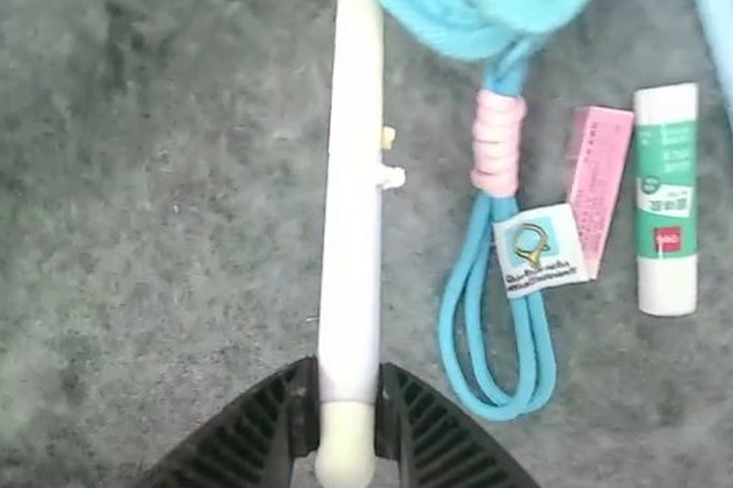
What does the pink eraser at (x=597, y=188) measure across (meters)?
0.017 m.
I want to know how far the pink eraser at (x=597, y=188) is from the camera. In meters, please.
0.213 m.
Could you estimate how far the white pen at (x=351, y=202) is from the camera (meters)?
0.139 m.
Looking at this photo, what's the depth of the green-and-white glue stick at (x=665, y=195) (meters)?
0.214 m.
